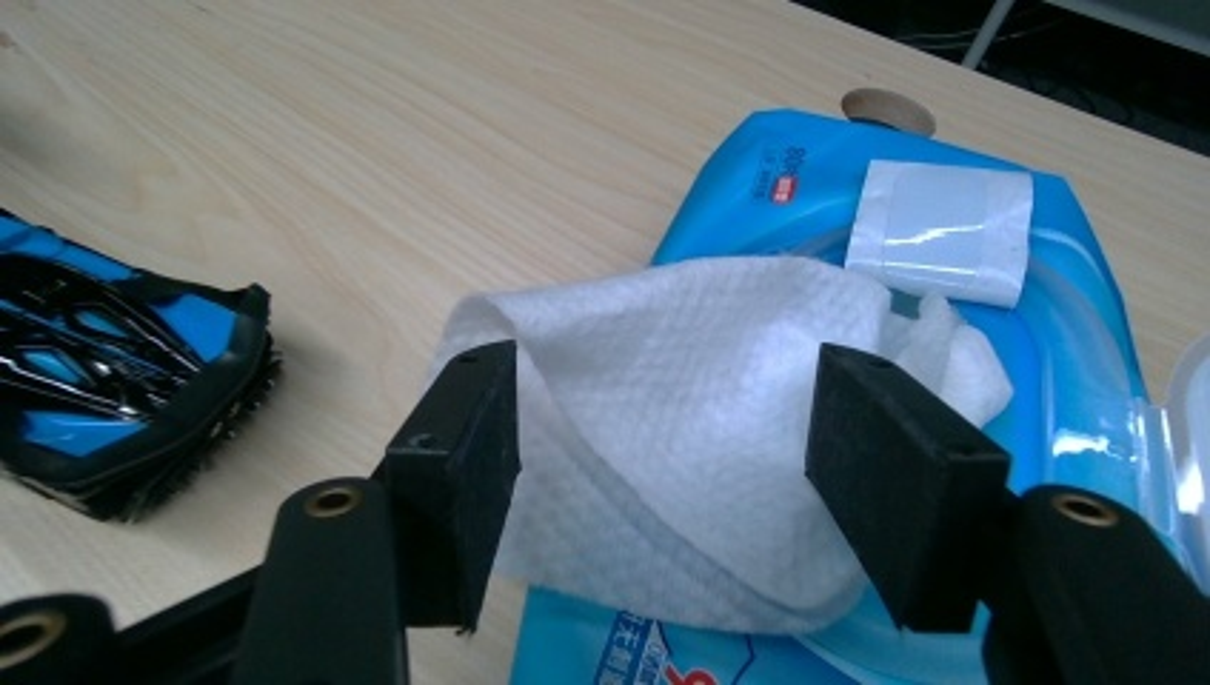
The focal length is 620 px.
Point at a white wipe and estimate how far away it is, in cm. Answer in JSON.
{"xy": [669, 520], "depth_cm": 9.9}
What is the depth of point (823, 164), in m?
0.175
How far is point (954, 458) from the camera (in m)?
0.067
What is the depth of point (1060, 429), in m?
0.135
